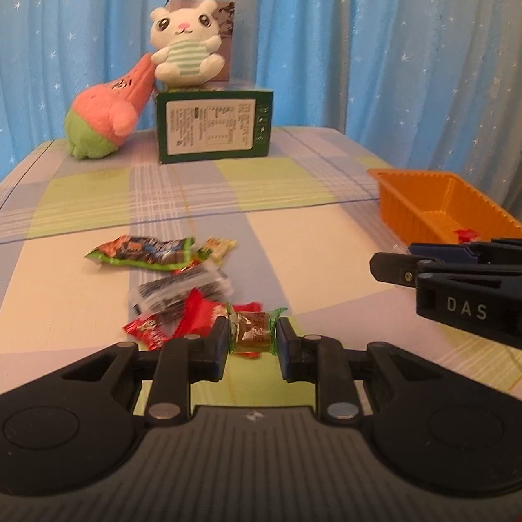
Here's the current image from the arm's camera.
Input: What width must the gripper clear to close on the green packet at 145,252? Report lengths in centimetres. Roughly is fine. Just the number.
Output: 3
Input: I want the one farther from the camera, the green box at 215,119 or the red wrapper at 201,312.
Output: green box
